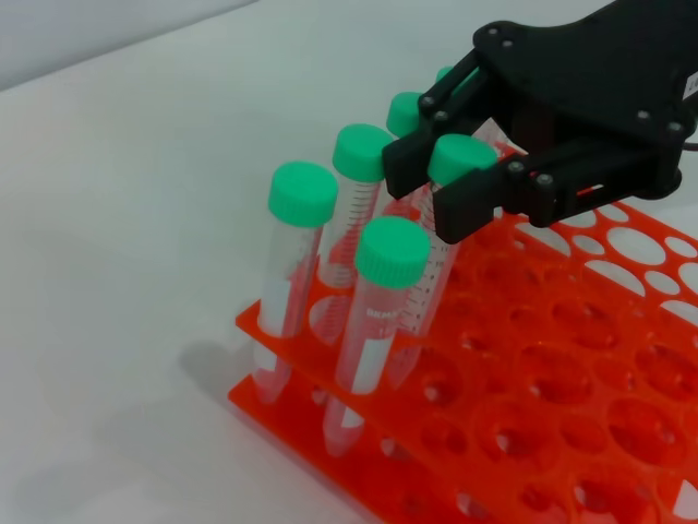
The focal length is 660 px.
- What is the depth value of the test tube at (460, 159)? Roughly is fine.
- 20 cm
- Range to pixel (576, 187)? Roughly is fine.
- 19 cm
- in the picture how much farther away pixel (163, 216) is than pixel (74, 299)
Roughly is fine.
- 5 cm
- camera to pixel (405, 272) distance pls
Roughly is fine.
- 18 cm
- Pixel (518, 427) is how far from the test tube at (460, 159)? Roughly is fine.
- 10 cm
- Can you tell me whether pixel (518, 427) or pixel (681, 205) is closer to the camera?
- pixel (518, 427)
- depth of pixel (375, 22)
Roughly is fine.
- 58 cm
